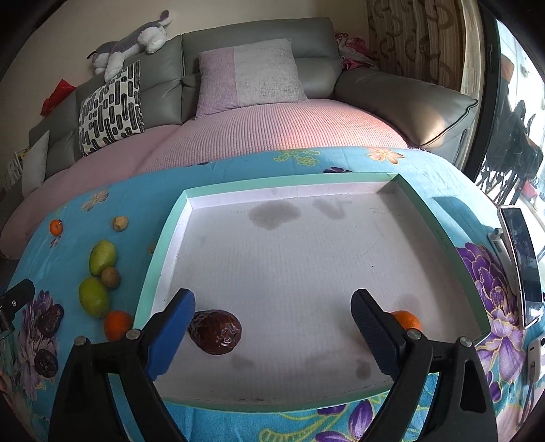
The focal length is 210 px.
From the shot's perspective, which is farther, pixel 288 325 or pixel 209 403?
pixel 288 325

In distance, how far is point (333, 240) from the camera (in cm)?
20.9

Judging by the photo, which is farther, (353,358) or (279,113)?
(279,113)

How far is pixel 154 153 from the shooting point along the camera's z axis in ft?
1.549

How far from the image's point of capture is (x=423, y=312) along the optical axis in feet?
0.460

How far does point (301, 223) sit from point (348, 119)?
1.348ft

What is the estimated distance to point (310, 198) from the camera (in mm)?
259

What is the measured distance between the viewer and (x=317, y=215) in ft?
0.774

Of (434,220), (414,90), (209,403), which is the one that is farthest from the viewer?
(414,90)

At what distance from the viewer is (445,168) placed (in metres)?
0.303

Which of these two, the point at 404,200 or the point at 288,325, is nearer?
the point at 288,325

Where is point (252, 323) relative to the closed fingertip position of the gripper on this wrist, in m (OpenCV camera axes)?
(-0.017, 0.036, 0.027)

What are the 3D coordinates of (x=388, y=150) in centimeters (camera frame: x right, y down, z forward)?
(23.7, -17.1, 35.2)

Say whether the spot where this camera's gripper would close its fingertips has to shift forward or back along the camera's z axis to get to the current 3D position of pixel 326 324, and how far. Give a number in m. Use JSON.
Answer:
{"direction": "forward", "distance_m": 0.021}

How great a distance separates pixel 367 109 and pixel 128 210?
2.433ft

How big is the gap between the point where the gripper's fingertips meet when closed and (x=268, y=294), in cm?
4.8

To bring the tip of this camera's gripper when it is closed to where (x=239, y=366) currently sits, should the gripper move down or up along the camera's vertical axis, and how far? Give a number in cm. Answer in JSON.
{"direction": "down", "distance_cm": 6.3}

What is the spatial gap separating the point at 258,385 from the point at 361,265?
13.8 centimetres

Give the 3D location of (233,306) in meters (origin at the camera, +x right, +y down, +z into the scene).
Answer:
(-0.032, 0.062, 0.168)

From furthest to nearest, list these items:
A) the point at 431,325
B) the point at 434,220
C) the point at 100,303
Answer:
the point at 434,220 > the point at 100,303 > the point at 431,325

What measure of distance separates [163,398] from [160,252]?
0.451ft

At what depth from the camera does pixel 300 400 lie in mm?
112

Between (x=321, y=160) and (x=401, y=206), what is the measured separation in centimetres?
15.3

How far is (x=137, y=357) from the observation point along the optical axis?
55mm

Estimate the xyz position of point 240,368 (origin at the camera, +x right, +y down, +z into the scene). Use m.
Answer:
(-0.023, 0.101, 0.131)

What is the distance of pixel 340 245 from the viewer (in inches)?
8.01

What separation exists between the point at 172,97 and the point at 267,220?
36.53 inches
